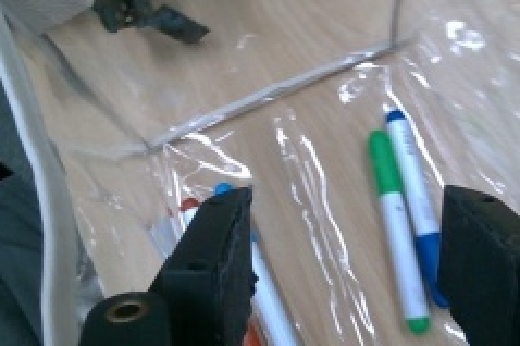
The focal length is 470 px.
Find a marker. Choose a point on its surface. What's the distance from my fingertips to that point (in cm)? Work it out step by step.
Where the fingertips would meet: pixel (343, 217), depth ≈ 11.2 cm
Marker: pixel (414, 303), depth ≈ 28.7 cm
Forward = object depth − fingertip depth = 28.7 − 11.2 = 17.5 cm
Right of the fingertips ≈ 5.7 cm
Down from the fingertips ≈ 6.3 cm
Total distance = √(forward² + right² + down²) = √(17.5² + 5.7² + 6.3²) = 19.5 cm
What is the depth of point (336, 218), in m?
0.322
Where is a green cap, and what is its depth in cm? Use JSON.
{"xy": [379, 140], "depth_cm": 31.9}
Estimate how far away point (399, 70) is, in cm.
34.9
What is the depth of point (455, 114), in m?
0.336
